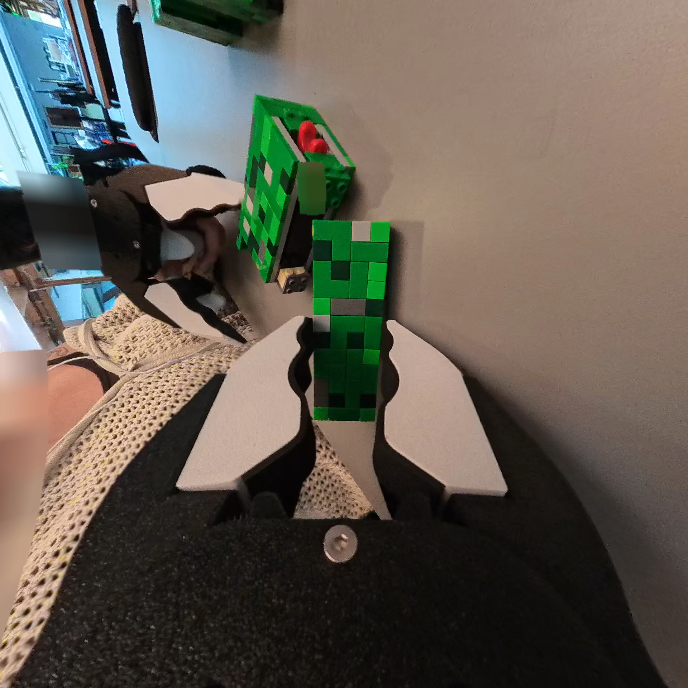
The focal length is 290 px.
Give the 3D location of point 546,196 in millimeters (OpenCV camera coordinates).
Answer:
(57, -41, 81)

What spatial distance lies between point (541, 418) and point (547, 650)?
71mm

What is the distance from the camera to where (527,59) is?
7.7 centimetres

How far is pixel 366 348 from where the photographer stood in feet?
0.450

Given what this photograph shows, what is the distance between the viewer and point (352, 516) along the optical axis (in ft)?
1.172

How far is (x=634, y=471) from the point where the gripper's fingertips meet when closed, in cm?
11.1

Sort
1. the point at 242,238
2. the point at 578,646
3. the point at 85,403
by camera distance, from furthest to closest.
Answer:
1. the point at 85,403
2. the point at 242,238
3. the point at 578,646

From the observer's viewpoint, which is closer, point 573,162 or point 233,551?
point 233,551

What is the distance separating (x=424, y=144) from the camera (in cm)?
10.7

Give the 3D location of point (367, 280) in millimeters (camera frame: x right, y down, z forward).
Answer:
(10, -28, 127)

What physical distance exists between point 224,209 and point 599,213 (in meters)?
0.220

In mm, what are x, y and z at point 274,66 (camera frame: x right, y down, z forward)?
(-42, -169, 176)

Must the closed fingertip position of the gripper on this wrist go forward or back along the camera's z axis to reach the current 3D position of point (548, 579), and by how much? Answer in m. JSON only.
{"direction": "back", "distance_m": 0.095}

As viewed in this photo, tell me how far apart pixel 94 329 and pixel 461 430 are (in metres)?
0.442

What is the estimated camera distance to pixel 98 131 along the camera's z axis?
3469mm

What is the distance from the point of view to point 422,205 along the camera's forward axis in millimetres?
114

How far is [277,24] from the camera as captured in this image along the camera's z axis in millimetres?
163

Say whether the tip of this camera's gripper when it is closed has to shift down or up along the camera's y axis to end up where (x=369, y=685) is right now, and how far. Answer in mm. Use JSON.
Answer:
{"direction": "down", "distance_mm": 53}

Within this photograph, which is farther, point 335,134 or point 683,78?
point 335,134

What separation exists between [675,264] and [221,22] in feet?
0.910

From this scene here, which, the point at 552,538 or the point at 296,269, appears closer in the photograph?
the point at 552,538

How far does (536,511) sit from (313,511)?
0.320 metres

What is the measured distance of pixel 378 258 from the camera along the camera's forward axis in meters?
0.124

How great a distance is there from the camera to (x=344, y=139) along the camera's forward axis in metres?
0.141

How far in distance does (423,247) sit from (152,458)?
0.114 m

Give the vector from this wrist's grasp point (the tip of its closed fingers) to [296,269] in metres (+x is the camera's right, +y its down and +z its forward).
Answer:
(-0.030, -0.036, 0.034)

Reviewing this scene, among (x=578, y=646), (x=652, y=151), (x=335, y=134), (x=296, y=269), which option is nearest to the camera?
(x=578, y=646)
